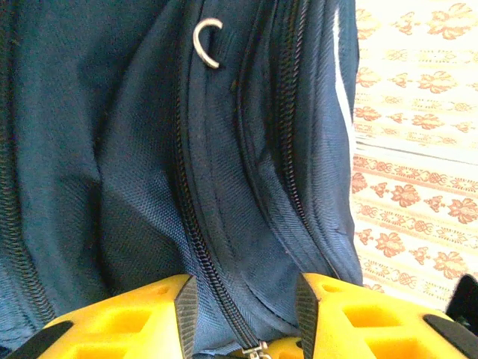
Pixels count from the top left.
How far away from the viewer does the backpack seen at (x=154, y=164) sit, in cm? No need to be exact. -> About 10 centimeters.
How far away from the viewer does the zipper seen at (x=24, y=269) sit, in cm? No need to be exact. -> About 10 centimeters.
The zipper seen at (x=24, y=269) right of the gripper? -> No.
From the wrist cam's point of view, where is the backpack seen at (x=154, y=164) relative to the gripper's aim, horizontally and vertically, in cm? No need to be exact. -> Left 3 centimeters, then up 3 centimeters.
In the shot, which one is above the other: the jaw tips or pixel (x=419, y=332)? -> The jaw tips.
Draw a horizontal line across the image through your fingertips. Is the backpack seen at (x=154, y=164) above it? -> Yes.
